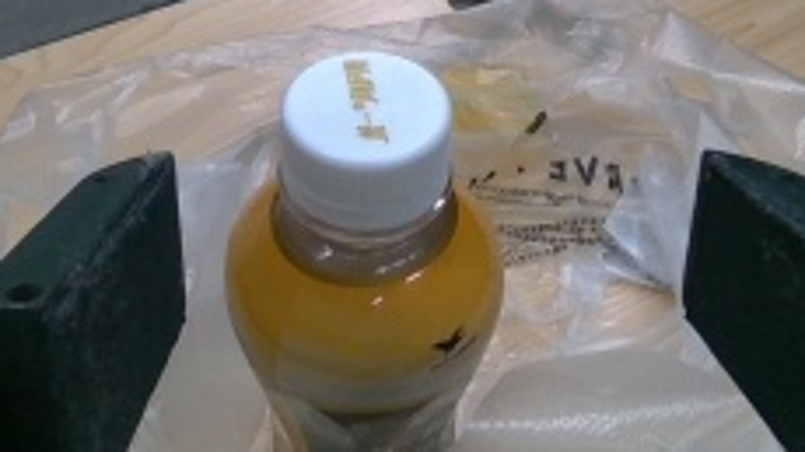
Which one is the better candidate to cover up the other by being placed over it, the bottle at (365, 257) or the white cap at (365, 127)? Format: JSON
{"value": "the bottle"}
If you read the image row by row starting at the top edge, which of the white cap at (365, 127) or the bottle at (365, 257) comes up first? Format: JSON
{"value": "the white cap"}
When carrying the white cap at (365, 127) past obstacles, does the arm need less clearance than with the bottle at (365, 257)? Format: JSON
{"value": "yes"}
